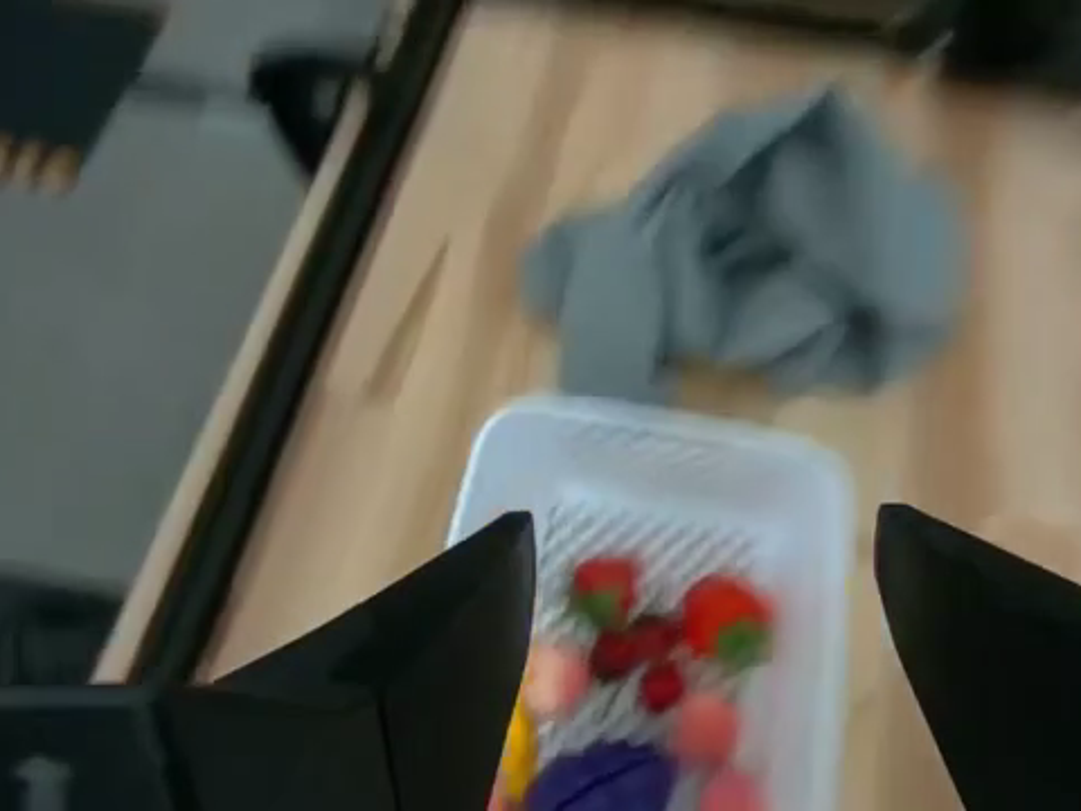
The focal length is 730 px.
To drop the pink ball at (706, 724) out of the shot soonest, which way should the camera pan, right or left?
left

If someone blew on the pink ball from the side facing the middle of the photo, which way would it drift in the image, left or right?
right

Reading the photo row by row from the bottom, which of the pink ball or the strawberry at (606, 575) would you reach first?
the pink ball

